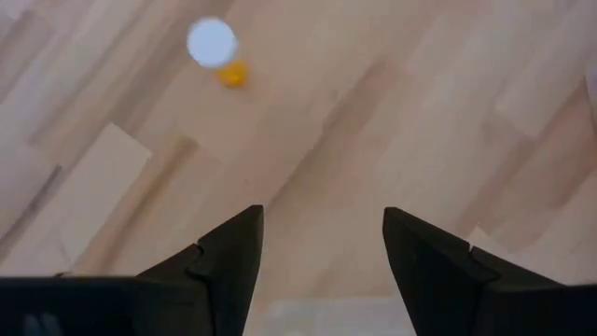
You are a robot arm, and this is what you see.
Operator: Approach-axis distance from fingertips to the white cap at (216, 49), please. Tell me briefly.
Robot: Still 80 millimeters.
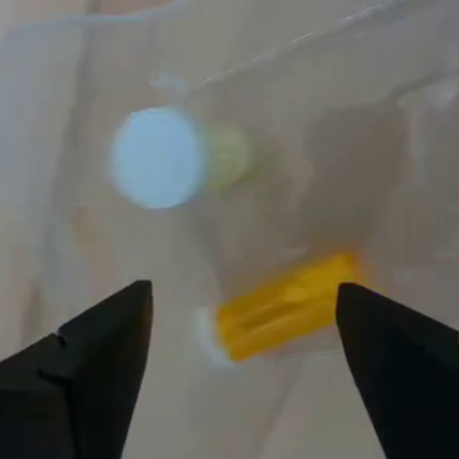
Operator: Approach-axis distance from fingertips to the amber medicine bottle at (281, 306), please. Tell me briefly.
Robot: Still 43 millimeters.
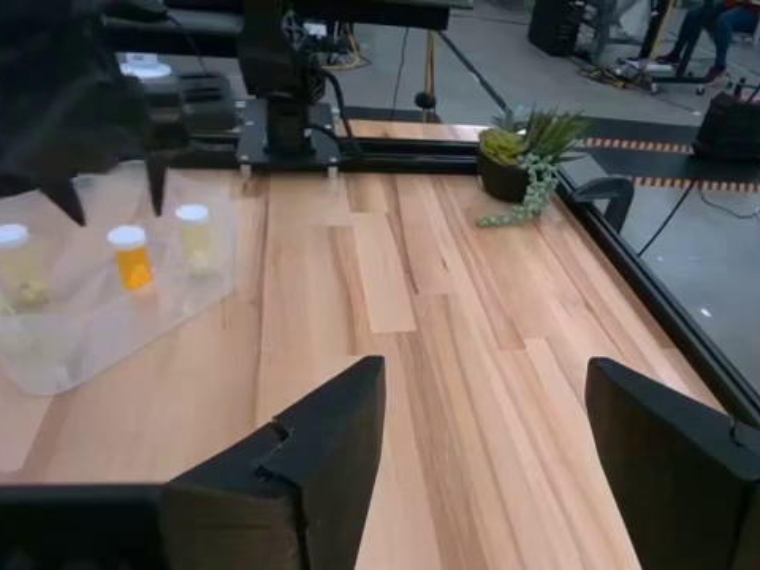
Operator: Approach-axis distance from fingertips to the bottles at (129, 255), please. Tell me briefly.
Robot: Still 305 millimeters.
